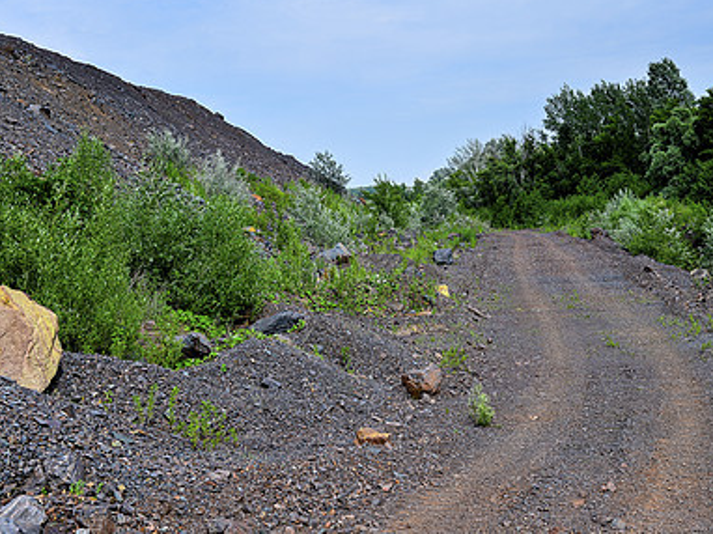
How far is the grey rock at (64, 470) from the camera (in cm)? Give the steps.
Edge pixels: (44, 468), (84, 468)
Actual span: about 25.2 cm
Apparent span = 84 - 44 = 40 px
Focal length: about 630 px
Depth = focal length * actual span / apparent span = 630 * 25.2 / 40 = 396.9 cm
